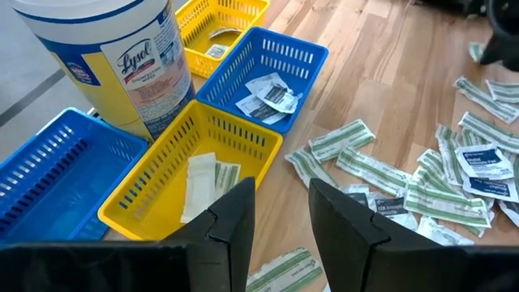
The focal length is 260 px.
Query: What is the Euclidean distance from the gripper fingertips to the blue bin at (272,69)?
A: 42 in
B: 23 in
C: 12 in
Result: C
